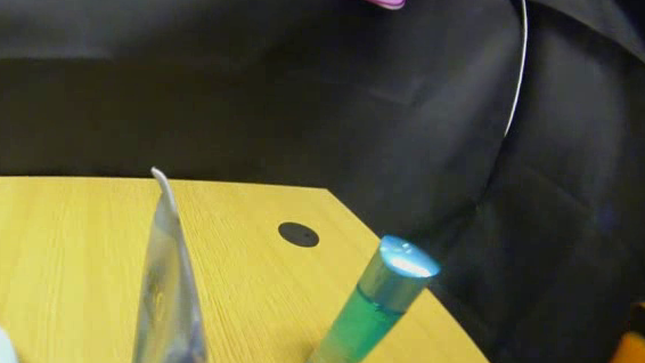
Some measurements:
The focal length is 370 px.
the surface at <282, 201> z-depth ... 49.8cm
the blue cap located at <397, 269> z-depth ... 17.7cm
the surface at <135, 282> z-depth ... 25.5cm
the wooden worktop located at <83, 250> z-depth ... 26.5cm
